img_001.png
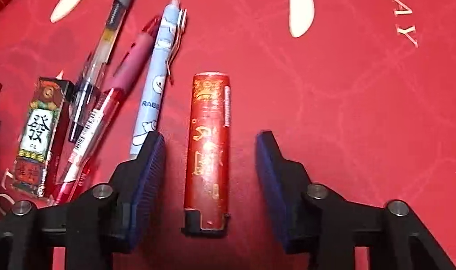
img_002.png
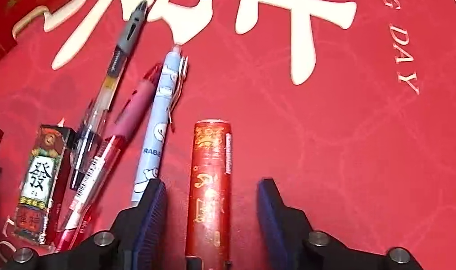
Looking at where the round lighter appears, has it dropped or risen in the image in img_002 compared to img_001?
dropped

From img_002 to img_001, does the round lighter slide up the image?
yes

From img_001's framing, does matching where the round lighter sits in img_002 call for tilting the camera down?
no

